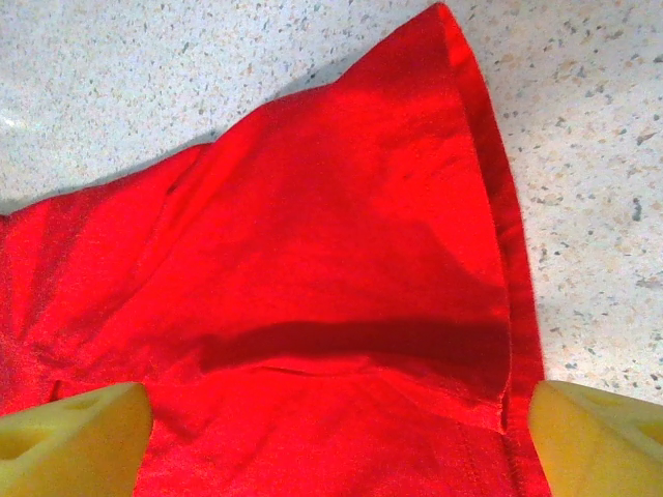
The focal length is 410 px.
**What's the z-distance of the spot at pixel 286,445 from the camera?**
About 8.5 in from the camera.

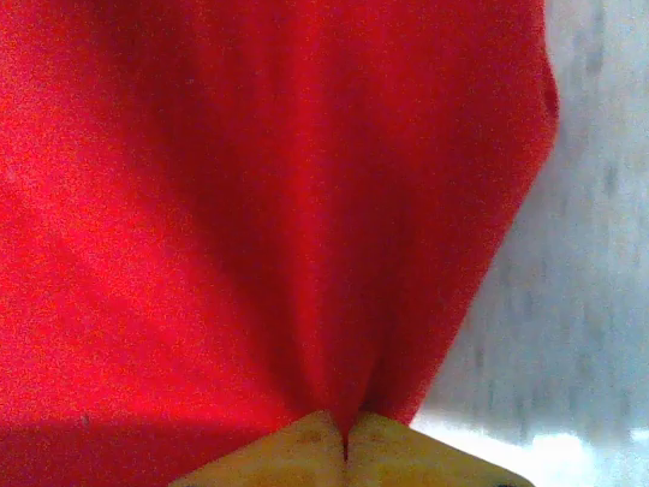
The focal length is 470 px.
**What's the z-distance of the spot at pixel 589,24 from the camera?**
About 3.1 in from the camera.

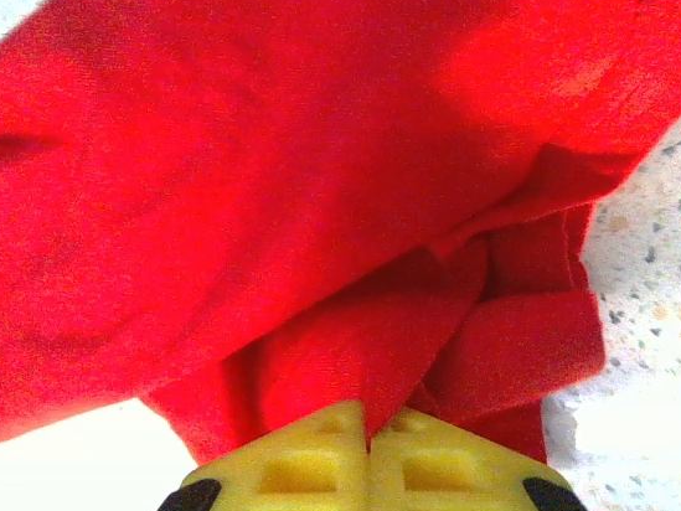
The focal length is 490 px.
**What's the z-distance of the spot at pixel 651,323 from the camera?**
About 4.4 in from the camera.

